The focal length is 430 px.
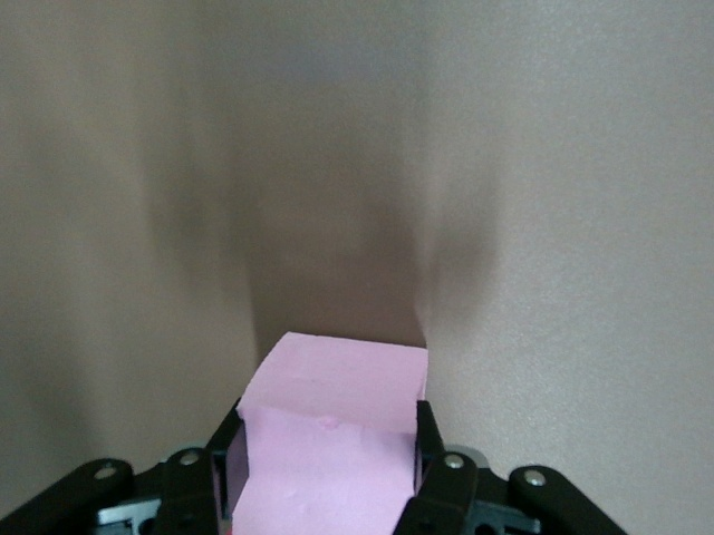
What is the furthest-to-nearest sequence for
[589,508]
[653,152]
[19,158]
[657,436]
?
[19,158], [657,436], [653,152], [589,508]

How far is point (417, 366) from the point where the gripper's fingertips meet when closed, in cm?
4.2

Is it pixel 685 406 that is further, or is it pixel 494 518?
pixel 685 406

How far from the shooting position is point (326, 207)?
0.176 m

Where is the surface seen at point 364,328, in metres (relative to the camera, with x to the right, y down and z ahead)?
(0.002, 0.024, 0.185)

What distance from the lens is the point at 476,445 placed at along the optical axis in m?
0.188

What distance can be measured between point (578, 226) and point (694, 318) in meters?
0.055

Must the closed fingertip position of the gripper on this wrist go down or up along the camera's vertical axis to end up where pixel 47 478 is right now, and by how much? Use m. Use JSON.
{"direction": "down", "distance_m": 0.053}

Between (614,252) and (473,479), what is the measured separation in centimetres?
10.4

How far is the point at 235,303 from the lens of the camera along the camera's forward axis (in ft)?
0.635

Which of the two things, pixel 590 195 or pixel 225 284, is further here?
pixel 225 284

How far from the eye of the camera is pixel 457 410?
0.611 feet

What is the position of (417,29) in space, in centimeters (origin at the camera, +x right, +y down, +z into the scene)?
(2.1, -8.8, 15.5)

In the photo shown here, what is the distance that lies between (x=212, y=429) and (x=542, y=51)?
21.5 centimetres

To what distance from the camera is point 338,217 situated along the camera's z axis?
0.578 ft

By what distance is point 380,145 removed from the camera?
167 mm

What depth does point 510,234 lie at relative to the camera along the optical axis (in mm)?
166

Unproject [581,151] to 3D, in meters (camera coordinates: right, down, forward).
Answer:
(0.080, -0.044, 0.154)

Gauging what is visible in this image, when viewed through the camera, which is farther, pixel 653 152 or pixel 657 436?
pixel 657 436

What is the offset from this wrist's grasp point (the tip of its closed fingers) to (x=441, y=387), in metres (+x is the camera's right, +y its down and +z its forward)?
(0.045, -0.013, 0.021)

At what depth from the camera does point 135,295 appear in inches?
7.96

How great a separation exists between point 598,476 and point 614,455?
0.012 metres

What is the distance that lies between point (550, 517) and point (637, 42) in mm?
149

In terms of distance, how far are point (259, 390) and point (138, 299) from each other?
0.098m

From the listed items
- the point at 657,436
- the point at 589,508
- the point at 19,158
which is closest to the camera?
the point at 589,508

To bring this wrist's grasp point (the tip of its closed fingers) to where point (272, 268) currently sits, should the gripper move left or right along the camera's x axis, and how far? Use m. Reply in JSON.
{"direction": "left", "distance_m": 0.027}

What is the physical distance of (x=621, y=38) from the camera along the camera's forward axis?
0.473ft
